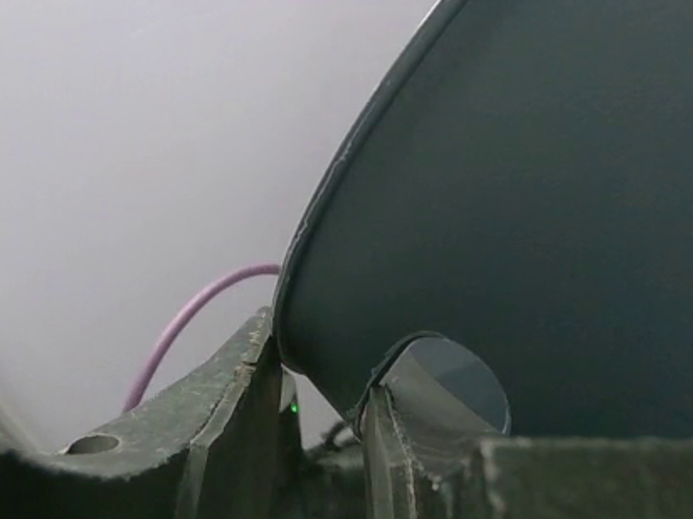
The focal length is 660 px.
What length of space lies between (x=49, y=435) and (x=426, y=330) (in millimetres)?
750

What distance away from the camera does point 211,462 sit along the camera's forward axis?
0.237 ft

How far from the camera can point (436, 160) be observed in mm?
112

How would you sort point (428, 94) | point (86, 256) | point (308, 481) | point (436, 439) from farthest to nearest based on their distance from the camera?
1. point (86, 256)
2. point (308, 481)
3. point (428, 94)
4. point (436, 439)

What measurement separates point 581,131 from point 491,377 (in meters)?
0.047

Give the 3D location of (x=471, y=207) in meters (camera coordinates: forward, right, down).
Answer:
(0.114, 0.022, -0.009)

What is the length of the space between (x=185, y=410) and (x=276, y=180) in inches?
22.92

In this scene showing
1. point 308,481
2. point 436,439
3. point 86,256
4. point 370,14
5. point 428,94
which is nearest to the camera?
point 436,439

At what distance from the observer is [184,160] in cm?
64.5

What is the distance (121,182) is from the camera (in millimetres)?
649

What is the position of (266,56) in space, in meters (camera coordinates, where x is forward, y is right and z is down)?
(0.613, -0.075, -0.191)

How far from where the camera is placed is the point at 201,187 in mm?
656

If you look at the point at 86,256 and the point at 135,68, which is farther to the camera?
the point at 86,256

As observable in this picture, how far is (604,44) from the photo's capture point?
102 millimetres

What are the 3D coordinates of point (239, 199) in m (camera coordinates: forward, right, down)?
(0.663, -0.107, -0.061)

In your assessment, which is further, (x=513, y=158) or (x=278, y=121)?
(x=278, y=121)

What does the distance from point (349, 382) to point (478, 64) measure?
0.208 ft

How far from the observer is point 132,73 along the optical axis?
0.612 m

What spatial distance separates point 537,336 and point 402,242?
30 millimetres

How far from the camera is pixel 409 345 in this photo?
121mm

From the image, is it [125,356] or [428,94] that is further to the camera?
[125,356]

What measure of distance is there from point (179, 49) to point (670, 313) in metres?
0.573

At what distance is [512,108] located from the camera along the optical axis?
0.107 metres
